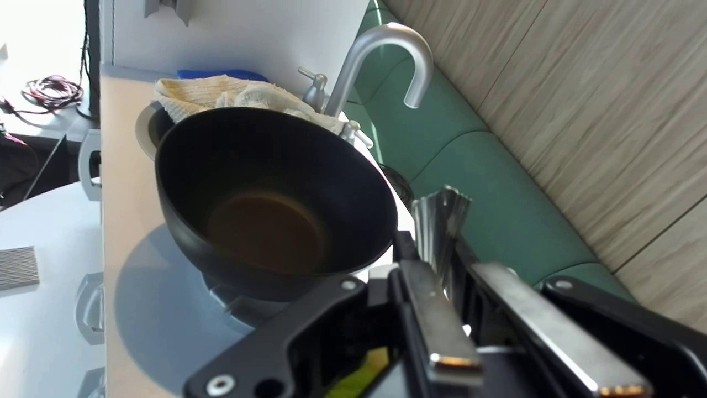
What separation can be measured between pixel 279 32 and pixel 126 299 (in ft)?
1.225

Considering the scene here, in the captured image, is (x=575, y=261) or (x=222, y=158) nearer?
(x=222, y=158)

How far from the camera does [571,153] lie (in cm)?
149.6

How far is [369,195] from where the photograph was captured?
330mm

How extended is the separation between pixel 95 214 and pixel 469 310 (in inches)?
35.39

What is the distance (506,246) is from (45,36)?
8.750 ft

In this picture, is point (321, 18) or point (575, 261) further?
point (575, 261)

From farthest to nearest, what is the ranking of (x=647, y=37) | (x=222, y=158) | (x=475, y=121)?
(x=475, y=121) > (x=647, y=37) > (x=222, y=158)

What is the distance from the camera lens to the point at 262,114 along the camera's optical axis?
1.085 ft

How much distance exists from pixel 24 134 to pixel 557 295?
2201 mm

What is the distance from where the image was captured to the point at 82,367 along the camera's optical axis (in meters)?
0.627

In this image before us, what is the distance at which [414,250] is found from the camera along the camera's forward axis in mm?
149

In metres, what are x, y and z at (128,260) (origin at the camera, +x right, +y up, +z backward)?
(-0.164, -0.043, -0.294)

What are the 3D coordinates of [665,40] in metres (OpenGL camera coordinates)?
(0.944, 0.489, -1.236)

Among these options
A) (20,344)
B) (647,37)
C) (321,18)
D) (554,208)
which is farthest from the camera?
(554,208)

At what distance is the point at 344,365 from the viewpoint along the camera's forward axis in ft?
0.379

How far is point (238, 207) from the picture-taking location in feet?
1.071

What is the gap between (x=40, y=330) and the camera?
644 mm

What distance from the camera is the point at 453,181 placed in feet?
5.694

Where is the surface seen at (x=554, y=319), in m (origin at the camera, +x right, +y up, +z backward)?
(0.047, -0.028, -0.096)

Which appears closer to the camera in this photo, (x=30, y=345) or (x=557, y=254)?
(x=30, y=345)

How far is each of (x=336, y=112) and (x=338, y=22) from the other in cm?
14.7

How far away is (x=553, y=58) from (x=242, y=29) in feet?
4.836
